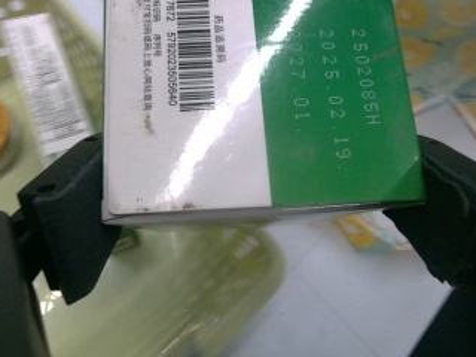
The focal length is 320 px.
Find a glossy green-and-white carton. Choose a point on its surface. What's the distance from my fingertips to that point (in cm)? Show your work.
Where the fingertips would meet: pixel (249, 164), depth ≈ 10.8 cm
Glossy green-and-white carton: pixel (255, 104), depth ≈ 7.3 cm
Forward = object depth - fingertip depth = 7.3 - 10.8 = -3.5 cm
Right of the fingertips ≈ 0.0 cm
Down from the fingertips ≈ -1.2 cm
Straight-line distance = √(forward² + right² + down²) = √((-3.5)² + 0.0² + (-1.2)²) = 3.7 cm
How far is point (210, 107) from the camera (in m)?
0.072
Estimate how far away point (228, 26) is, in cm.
7.6
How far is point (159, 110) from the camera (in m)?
0.071
